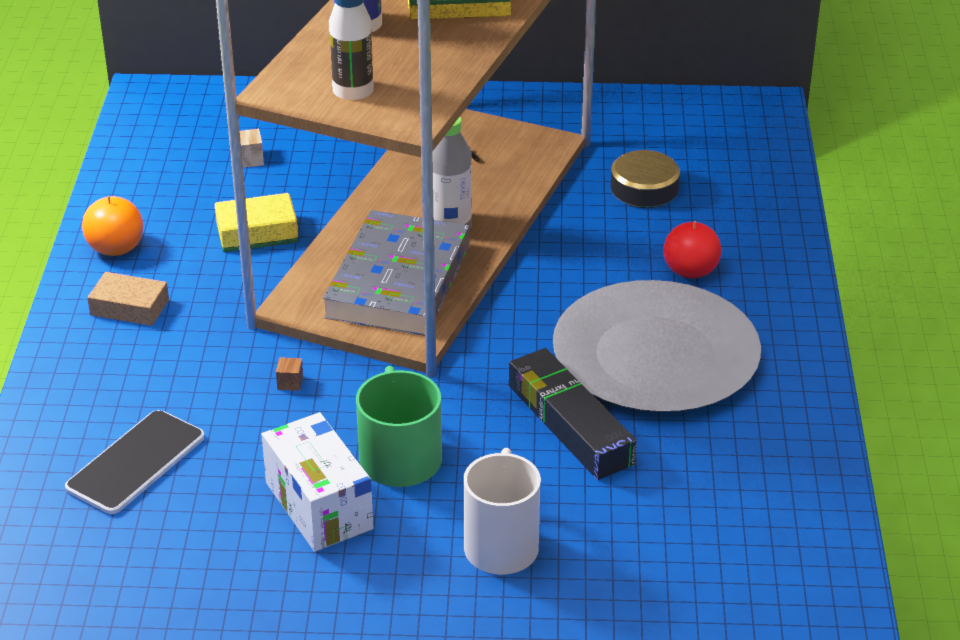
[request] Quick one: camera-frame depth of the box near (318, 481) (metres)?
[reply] 1.91 m
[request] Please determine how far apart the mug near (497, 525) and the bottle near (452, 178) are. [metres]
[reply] 0.55 m
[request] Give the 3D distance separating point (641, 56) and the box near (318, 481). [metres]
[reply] 0.94 m
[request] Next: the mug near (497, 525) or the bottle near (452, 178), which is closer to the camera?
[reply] The mug
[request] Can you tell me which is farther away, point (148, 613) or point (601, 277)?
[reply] Point (601, 277)
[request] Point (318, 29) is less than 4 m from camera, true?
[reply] Yes
